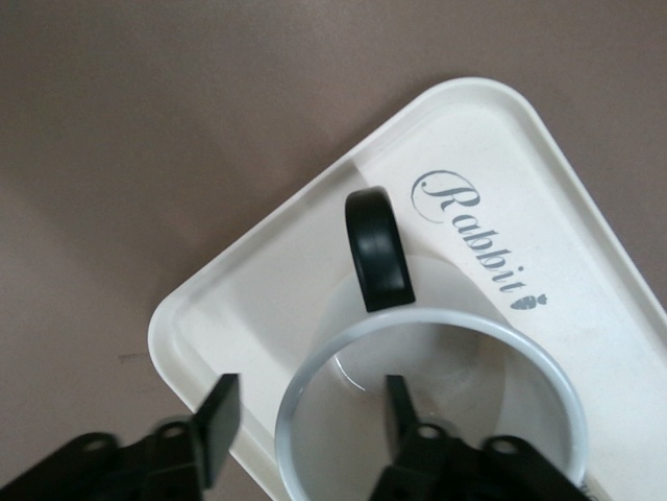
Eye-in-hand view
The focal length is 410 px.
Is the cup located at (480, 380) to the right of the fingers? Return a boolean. True
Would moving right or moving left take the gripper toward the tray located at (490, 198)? Right
